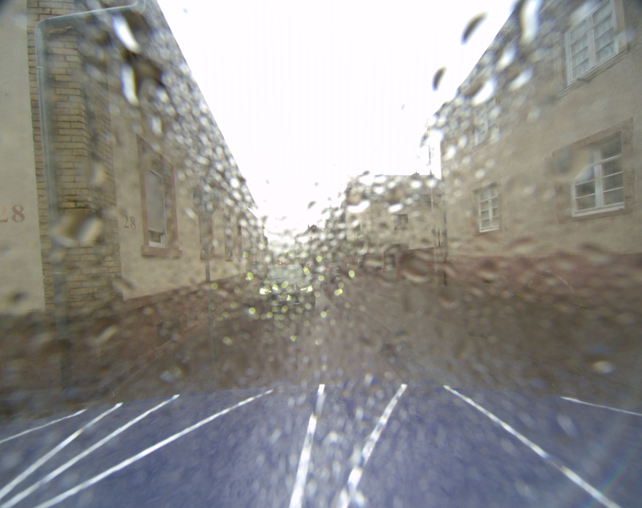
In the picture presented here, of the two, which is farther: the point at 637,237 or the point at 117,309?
the point at 637,237

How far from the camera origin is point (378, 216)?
20.8 m

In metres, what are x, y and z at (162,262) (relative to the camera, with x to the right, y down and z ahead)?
(-3.07, 0.17, 4.73)

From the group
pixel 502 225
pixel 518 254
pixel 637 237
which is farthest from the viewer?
pixel 502 225

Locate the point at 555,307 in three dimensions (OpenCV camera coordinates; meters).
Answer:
(5.73, 1.31, 5.82)

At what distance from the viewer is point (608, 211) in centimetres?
540

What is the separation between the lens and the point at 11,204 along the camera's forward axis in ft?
9.36

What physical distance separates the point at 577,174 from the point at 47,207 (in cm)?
955

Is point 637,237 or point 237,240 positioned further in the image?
point 237,240

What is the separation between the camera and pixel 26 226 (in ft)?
9.38

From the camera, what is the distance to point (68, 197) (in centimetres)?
289

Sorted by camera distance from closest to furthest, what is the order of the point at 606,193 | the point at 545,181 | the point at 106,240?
the point at 106,240 < the point at 606,193 < the point at 545,181

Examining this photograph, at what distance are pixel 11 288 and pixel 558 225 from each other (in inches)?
385

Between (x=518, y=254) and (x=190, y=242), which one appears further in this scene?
(x=518, y=254)

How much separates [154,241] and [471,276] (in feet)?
31.6

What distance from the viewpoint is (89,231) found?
10.1 ft

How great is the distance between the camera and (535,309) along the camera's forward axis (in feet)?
20.2

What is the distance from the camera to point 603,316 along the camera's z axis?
4.92 meters

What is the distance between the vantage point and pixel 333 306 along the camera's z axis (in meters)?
8.80

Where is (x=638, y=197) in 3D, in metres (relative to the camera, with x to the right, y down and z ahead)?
(5.79, -1.02, 4.42)

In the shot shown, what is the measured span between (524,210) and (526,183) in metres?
0.71

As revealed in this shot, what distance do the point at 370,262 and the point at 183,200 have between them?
48.9ft

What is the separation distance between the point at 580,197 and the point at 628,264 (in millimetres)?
1895
